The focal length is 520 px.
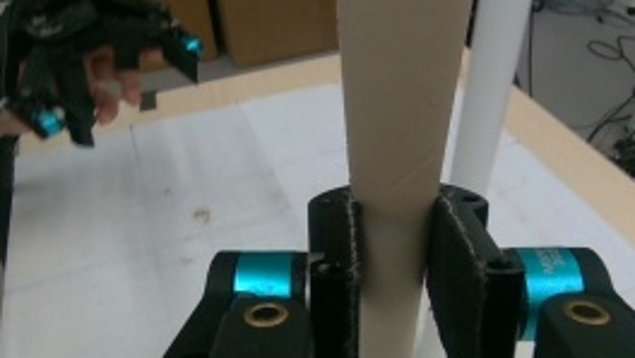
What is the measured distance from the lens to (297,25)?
2.06m

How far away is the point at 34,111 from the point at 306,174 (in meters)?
0.26

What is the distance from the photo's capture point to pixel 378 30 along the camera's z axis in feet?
0.24

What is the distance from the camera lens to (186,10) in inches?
78.50

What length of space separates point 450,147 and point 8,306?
0.43m

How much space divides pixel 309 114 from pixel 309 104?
0.02 m

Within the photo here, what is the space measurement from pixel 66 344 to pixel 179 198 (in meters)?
0.17

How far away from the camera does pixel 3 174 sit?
20.50 inches

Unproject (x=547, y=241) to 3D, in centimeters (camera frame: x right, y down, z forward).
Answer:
(20.1, 5.5, 44.5)

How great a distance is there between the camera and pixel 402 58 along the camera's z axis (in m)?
0.07

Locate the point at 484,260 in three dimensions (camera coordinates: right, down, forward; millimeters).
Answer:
(23, 11, 71)

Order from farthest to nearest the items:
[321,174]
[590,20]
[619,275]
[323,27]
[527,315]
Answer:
[590,20], [323,27], [321,174], [619,275], [527,315]

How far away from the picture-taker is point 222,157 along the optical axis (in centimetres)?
55.8

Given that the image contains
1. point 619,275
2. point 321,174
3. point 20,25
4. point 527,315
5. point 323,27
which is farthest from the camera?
point 323,27

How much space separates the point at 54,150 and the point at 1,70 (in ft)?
0.85

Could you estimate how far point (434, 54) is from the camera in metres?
0.07

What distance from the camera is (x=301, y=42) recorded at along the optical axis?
2.10 metres

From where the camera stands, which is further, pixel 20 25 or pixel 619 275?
pixel 619 275

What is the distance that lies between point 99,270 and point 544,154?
445mm

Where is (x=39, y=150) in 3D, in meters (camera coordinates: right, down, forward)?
(-0.303, -0.031, 0.585)

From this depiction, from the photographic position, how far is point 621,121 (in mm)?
1718

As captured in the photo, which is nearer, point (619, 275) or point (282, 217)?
point (619, 275)

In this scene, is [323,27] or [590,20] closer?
[323,27]
